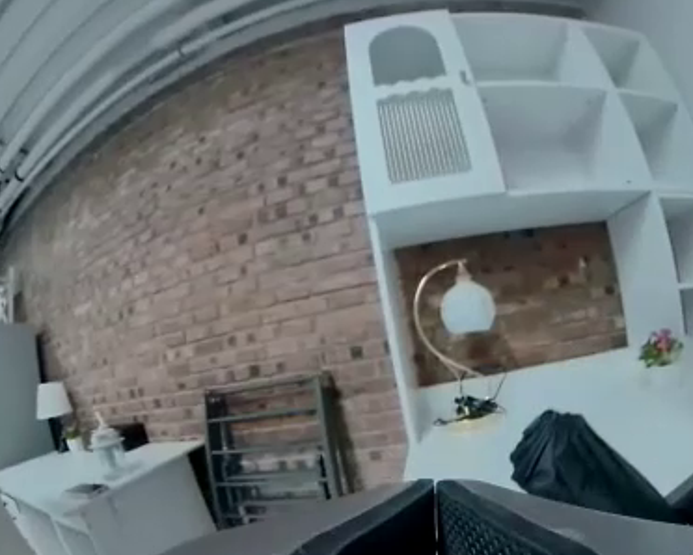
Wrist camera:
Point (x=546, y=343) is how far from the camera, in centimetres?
70.4 centimetres.

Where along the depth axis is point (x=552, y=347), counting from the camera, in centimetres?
69.7 centimetres.

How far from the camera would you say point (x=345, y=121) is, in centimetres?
102.1 centimetres.

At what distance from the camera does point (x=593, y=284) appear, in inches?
27.2 inches.

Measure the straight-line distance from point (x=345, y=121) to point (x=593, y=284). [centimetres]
102.3 centimetres.

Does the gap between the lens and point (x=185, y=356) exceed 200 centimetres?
No.

